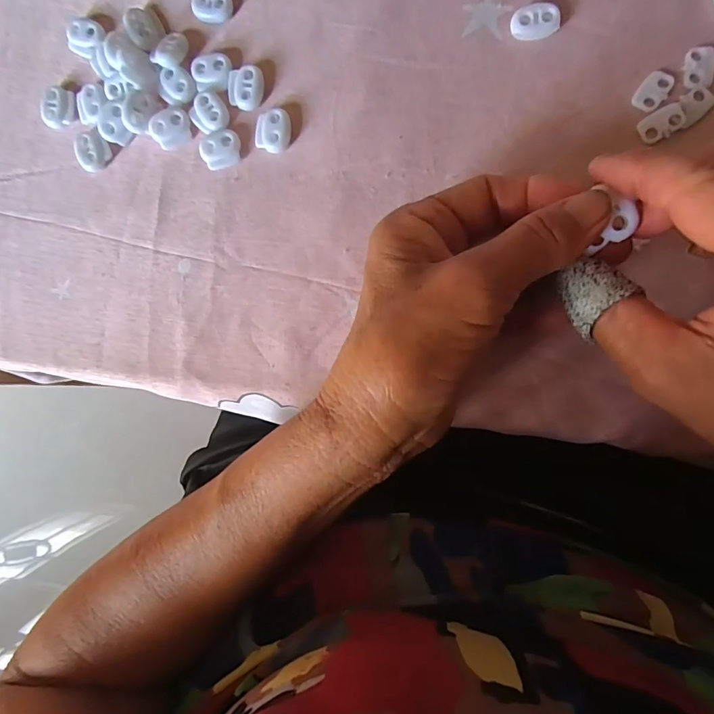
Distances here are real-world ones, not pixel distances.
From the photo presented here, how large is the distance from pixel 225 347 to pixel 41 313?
114 mm

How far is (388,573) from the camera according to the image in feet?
0.66

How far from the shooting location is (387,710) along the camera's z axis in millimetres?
132

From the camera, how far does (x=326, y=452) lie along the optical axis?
16.0cm

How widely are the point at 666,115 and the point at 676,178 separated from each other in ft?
0.33

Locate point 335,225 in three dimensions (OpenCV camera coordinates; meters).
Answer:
(-0.011, -0.068, 0.236)

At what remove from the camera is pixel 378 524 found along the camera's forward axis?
227mm

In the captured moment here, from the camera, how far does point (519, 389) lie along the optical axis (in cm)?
22.5

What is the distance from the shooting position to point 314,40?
23.7 centimetres

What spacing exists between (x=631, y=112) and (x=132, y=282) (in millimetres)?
269

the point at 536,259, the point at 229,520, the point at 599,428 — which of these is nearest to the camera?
the point at 536,259

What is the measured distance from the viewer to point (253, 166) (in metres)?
0.24

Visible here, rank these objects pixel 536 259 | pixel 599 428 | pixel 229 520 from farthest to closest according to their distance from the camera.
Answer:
pixel 599 428
pixel 229 520
pixel 536 259

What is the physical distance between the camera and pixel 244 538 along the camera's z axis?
0.18m

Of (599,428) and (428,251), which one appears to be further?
(599,428)

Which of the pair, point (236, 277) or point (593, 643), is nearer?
point (593, 643)

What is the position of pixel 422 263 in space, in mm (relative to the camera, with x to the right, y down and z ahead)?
(24, -35, 168)

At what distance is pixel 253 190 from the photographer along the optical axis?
0.799ft

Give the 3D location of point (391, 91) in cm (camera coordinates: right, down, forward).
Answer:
(1.7, -13.5, 23.1)

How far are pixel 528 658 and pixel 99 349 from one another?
0.25m

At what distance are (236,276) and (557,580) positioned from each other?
0.695ft

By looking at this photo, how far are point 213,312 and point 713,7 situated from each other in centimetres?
28.0

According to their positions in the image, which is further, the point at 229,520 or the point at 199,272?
the point at 199,272
